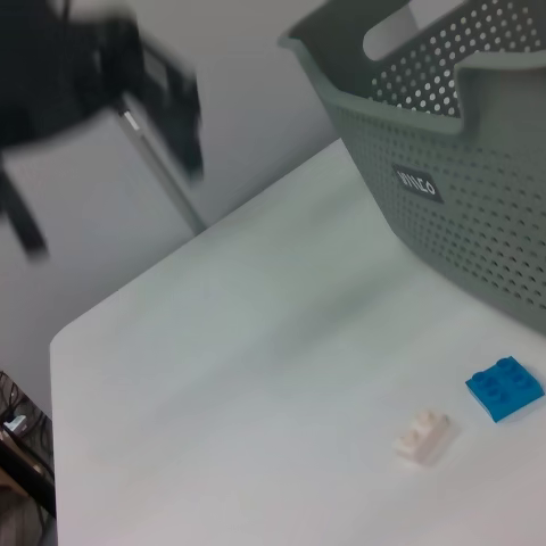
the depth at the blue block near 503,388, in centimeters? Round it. 39
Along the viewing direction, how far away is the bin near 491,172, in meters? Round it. 0.32
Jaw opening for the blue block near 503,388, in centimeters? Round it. 3
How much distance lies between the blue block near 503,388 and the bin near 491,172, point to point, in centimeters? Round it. 13
